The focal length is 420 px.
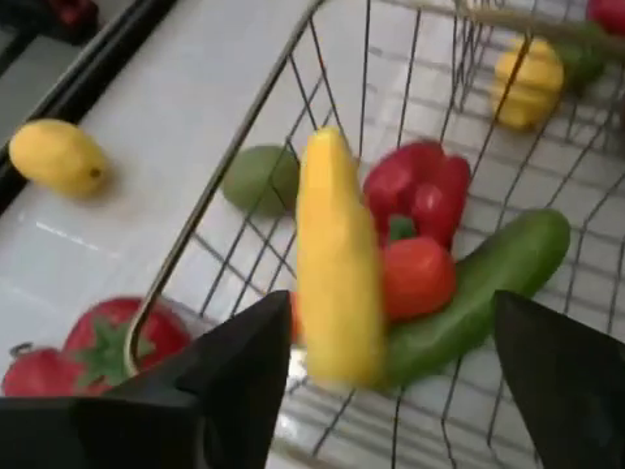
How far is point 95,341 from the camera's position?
0.233 m

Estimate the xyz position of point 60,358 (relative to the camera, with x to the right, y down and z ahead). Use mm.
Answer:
(-144, 72, 255)

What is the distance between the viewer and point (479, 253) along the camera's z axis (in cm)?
24.5

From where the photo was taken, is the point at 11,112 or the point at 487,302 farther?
the point at 11,112

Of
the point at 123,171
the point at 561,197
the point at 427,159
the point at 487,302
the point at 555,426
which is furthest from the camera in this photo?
the point at 123,171

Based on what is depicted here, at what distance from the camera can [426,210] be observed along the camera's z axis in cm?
24.4

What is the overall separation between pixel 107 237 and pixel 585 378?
0.332 metres

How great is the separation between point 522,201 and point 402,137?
10.4cm

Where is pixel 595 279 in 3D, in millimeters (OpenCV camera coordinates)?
(194, 31, 270)

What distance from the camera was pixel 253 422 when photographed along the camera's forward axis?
0.258ft

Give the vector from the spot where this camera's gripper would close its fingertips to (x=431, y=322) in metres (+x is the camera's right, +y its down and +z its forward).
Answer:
(0.044, 0.028, 0.117)

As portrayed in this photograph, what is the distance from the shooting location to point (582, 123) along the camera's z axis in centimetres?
31.4

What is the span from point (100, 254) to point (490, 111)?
0.321m

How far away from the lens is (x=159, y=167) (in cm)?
34.9

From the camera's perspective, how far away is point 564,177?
0.300 m

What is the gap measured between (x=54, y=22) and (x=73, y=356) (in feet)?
5.593

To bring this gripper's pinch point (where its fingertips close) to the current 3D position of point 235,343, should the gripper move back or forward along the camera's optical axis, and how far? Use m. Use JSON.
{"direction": "back", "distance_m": 0.031}

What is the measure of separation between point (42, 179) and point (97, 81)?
112 mm

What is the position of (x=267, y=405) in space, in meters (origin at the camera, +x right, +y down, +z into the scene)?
(-0.009, 0.035, 0.086)

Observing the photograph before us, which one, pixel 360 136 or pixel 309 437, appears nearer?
pixel 309 437

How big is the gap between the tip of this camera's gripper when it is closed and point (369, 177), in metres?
0.168

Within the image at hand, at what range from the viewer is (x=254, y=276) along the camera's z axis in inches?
12.00

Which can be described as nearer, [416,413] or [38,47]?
[416,413]

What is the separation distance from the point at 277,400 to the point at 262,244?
0.223 metres

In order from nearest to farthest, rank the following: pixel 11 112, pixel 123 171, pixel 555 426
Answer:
pixel 555 426 → pixel 123 171 → pixel 11 112

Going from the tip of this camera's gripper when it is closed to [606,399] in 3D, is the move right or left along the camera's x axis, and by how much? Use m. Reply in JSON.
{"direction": "right", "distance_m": 0.024}

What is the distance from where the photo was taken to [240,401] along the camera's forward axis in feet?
0.238
